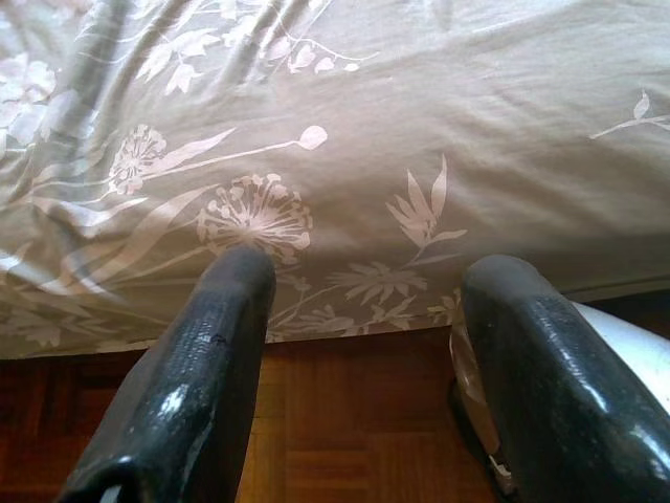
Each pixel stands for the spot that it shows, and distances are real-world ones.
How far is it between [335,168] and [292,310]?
162 mm

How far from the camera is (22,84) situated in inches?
14.97

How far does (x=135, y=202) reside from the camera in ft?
1.084

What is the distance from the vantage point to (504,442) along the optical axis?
82mm

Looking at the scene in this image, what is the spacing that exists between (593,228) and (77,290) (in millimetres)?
396

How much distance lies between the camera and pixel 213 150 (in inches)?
12.89

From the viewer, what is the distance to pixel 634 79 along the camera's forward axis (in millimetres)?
275

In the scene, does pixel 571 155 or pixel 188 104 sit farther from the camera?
pixel 188 104

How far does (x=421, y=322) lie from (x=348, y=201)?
200 mm

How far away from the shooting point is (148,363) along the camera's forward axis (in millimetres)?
61

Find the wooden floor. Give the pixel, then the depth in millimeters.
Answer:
[345, 418], 662 millimeters

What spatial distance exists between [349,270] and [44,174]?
261 mm

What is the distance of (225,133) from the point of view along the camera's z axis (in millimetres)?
330

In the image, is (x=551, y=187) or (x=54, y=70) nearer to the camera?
(x=551, y=187)

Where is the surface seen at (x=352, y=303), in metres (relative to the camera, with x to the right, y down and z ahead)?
(0.018, 0.051, 0.408)

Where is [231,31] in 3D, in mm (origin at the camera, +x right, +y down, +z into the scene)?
(-86, -186, 361)

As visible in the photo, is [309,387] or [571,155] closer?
[571,155]

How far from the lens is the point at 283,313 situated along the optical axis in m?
0.410
